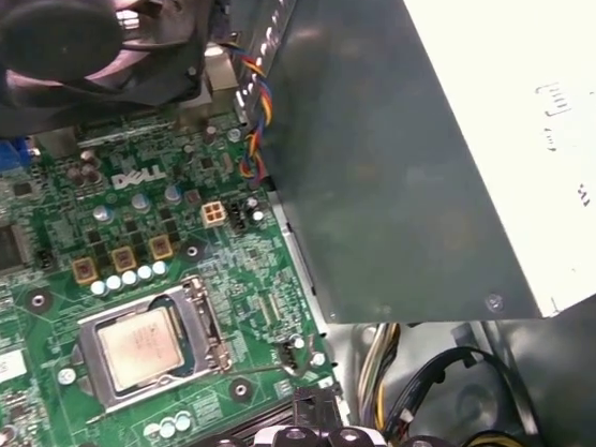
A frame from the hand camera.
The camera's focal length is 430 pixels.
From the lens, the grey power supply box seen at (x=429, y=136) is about 120 mm away.
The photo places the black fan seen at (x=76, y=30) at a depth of 125 mm.
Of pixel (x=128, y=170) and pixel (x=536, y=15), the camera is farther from pixel (x=128, y=170).
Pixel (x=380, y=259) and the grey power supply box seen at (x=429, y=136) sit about 60 mm from each other.
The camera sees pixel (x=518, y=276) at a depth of 105 mm.
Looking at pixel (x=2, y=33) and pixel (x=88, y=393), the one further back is pixel (x=88, y=393).
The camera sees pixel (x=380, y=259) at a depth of 166 mm.
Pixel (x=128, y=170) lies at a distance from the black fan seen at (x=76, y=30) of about 104 mm.
